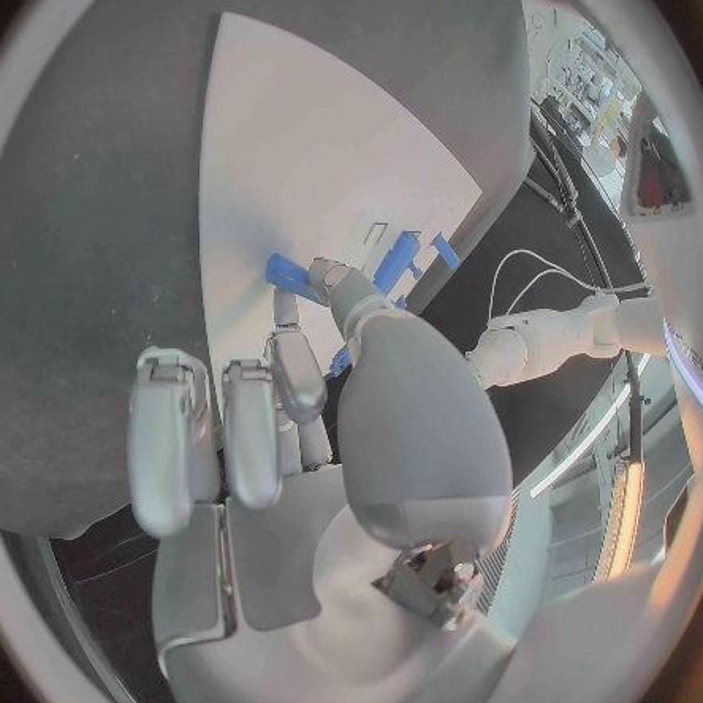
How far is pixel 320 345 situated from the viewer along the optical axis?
0.909ft

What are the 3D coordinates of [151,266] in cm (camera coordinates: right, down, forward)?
(-9.5, -3.2, 7.1)

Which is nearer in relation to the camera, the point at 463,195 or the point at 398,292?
the point at 463,195

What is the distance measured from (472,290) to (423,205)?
60.0 cm

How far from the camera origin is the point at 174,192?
0.059 m

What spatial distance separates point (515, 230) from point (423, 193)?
60.9 cm

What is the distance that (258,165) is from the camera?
0.075 metres

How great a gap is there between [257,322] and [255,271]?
44 mm

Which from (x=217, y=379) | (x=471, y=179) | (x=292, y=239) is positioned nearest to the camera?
(x=292, y=239)

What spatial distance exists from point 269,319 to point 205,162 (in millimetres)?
115

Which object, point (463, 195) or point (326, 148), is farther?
point (463, 195)

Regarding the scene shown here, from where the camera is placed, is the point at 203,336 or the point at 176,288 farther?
the point at 203,336

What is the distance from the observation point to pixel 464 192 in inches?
9.55

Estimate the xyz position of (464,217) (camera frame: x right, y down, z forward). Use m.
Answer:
(0.205, -0.188, 0.324)

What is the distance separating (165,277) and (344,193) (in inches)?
4.40

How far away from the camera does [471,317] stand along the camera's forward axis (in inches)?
27.82

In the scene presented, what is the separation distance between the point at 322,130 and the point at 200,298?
103 millimetres

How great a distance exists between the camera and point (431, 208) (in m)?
0.213

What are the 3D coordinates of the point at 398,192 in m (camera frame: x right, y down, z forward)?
(0.040, -0.104, 0.156)

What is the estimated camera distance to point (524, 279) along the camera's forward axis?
55.7 cm

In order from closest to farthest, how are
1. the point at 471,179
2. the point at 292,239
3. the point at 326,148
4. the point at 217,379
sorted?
the point at 326,148 → the point at 292,239 → the point at 217,379 → the point at 471,179

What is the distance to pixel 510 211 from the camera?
0.524 meters

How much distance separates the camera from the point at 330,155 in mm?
94
